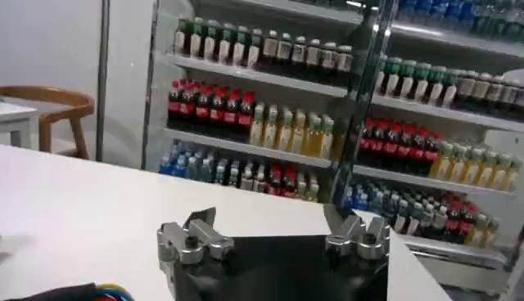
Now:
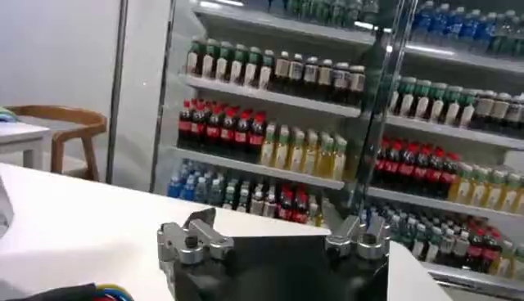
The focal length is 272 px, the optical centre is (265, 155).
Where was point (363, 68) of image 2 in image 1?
[350, 48]
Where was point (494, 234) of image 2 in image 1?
[470, 208]
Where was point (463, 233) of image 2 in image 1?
[442, 208]
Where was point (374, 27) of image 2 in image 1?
[362, 6]
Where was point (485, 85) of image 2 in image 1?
[468, 65]
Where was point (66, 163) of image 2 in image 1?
[55, 144]
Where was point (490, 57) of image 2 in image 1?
[474, 37]
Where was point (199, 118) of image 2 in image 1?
[188, 98]
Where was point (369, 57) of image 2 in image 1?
[356, 37]
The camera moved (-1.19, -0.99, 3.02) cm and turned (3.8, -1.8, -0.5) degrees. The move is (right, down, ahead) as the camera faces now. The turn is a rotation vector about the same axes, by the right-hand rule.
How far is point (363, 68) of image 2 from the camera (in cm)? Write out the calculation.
Same point in image 1: (350, 48)
Lens distortion: small
Corrected for the turn = (350, 48) rotated by (-3.8, 1.8, 0.5) degrees = (358, 68)
Shift in x = 358 - 363 = -5 px, too small to triangulate
Depth by eye ≈ 127.1 cm
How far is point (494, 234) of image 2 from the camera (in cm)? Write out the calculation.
Same point in image 1: (470, 208)
Lens distortion: small
Corrected for the turn = (470, 208) rotated by (-3.8, 1.8, 0.5) degrees = (487, 230)
Shift in x = 487 - 494 = -7 px, too small to triangulate
Depth by eye ≈ 138.7 cm
